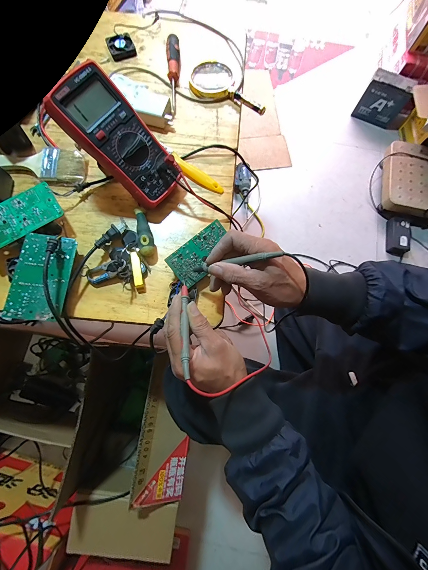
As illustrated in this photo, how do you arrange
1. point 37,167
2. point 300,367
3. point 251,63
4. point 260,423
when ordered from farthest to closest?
point 251,63 → point 300,367 → point 37,167 → point 260,423

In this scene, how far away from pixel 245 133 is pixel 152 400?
1136 millimetres

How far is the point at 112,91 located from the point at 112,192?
0.463 ft

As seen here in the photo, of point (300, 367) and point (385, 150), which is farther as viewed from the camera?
point (385, 150)

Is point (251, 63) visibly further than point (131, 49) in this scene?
Yes

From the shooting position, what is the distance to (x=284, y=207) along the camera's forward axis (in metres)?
1.029

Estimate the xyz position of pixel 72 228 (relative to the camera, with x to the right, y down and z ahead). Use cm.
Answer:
(-23.1, -9.2, 39.7)

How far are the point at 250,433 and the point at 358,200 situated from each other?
1.116 metres

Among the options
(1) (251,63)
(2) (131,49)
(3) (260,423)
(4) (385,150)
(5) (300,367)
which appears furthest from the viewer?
(1) (251,63)

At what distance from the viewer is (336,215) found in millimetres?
1039

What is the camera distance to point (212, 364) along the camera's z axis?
0.956ft

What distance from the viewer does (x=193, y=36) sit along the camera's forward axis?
510 mm

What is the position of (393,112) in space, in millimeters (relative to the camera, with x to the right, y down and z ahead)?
(793, -764, 1074)

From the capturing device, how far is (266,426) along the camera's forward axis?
0.961 ft

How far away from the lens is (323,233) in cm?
101.2

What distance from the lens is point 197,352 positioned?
30.1cm

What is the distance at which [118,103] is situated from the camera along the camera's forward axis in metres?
0.333

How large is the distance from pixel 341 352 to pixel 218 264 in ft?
1.177

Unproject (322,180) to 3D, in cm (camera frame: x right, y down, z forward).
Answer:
(48.7, -46.9, 108.6)

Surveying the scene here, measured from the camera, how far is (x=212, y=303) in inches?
14.73

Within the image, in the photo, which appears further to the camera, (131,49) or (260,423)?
(131,49)

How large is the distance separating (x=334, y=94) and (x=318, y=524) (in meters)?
1.637

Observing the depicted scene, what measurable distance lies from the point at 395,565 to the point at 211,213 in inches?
16.93
